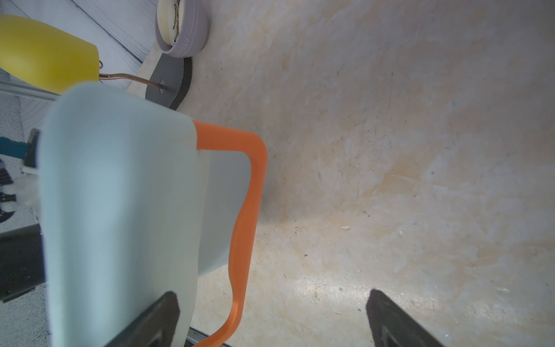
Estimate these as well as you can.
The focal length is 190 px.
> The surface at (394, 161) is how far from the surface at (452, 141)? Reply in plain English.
approx 4.6 cm
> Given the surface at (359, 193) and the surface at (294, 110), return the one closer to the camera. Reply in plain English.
It looks like the surface at (359, 193) is nearer.
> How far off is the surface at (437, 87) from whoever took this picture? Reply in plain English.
It's 17.4 cm away.
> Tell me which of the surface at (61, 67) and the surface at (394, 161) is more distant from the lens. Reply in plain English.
The surface at (61, 67) is farther.
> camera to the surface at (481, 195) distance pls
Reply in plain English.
It's roughly 16.1 cm from the lens.
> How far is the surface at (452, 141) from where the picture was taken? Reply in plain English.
It's 17.0 cm away.
